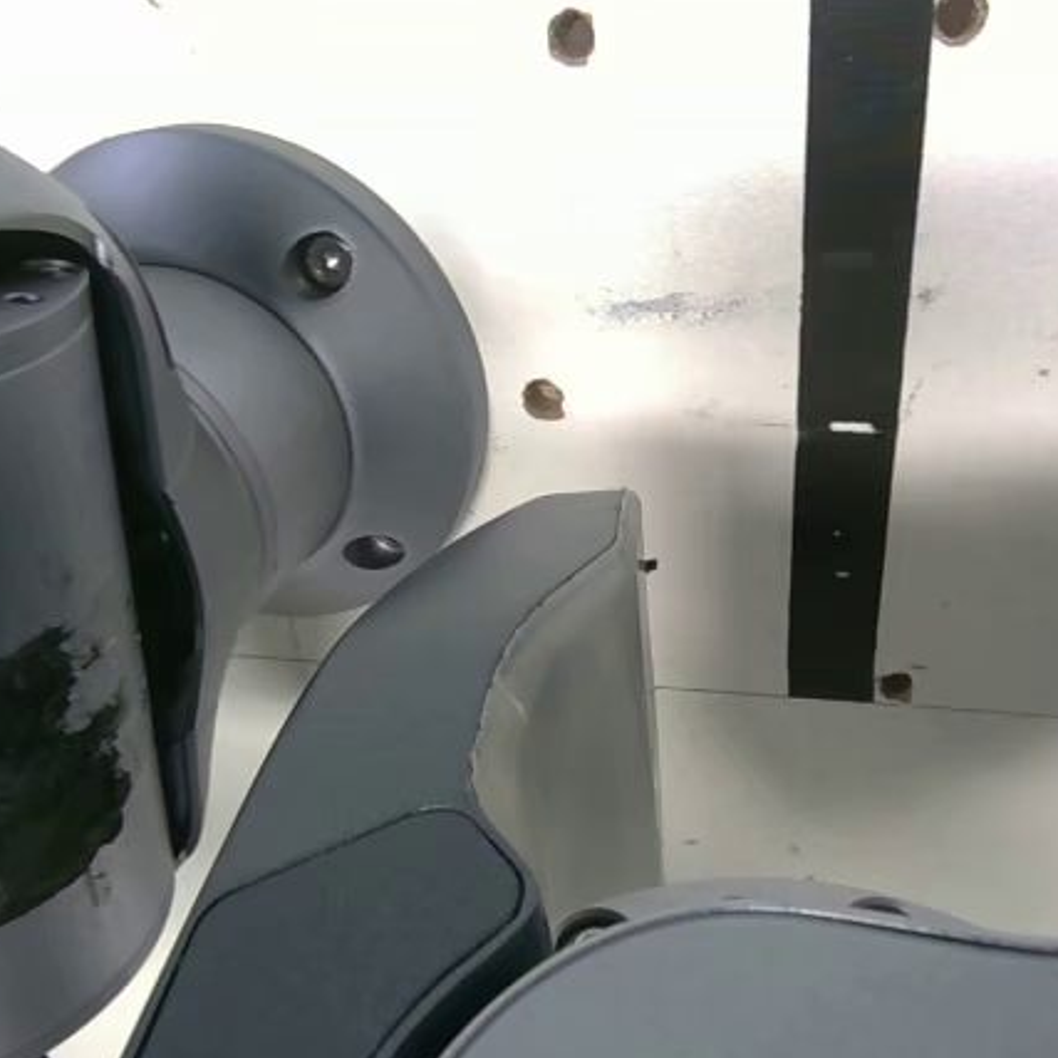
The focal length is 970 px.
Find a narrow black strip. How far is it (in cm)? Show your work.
Pixel: (858, 367)
Endpoints: (799, 343), (903, 349)
Size in the image = √((903 − 799)² + (349 − 343)²) = 104 px
Real size ≈ 2.0 cm
Depth = focal length × real size ÷ size in the image = 970 × 2.0 ÷ 104 = 18.7 cm
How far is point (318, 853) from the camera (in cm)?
7.3
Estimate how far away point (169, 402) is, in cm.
12.4
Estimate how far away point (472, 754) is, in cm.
8.0
